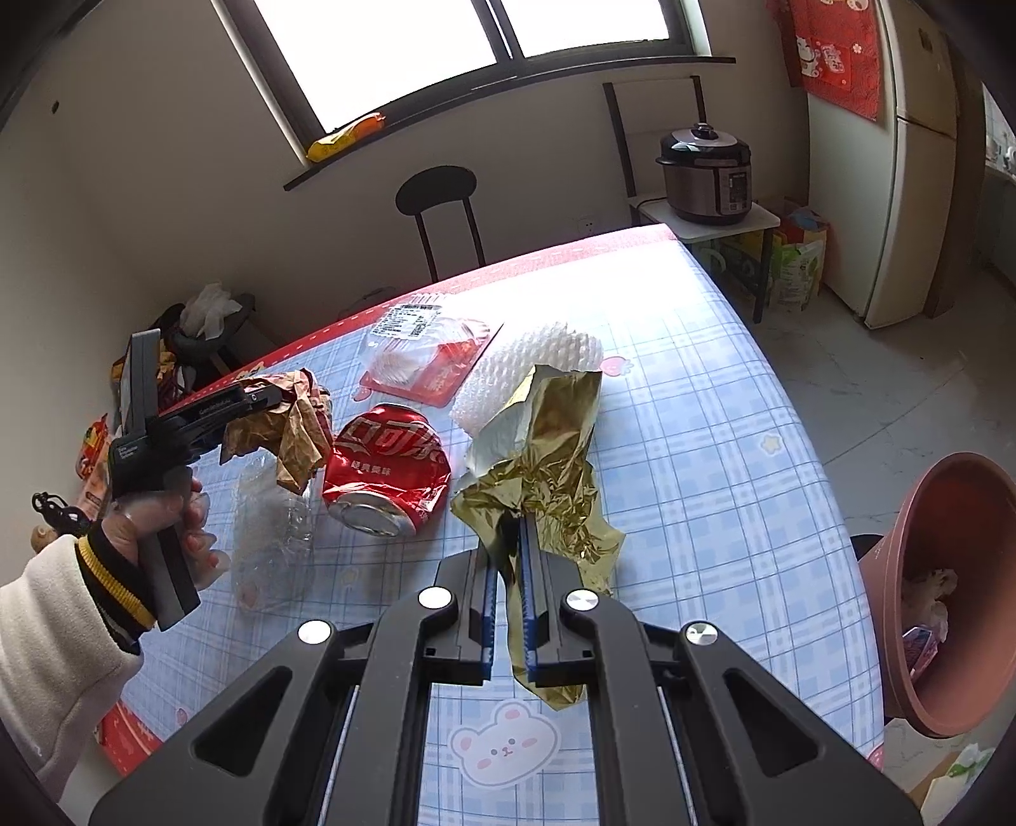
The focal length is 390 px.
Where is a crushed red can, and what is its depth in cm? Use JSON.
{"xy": [387, 470], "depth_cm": 29.0}
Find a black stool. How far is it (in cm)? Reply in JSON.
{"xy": [436, 190], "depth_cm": 92.0}
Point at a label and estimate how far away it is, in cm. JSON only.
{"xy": [406, 321], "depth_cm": 38.8}
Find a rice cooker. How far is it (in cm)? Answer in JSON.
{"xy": [705, 171], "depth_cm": 77.4}
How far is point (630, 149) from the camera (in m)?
1.033
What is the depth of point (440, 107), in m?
0.859
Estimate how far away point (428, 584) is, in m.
0.261
